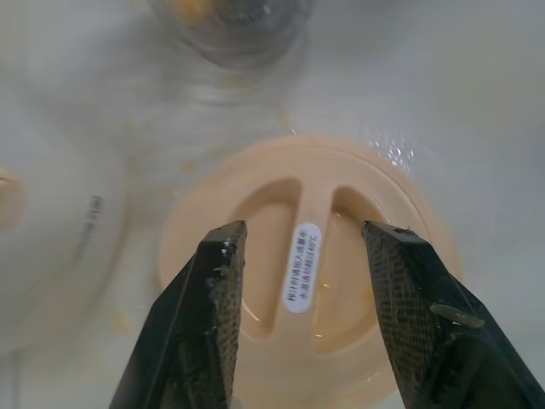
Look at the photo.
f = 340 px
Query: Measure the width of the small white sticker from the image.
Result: approximately 1.2 cm
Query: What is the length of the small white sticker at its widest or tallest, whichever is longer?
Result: approximately 3.7 cm
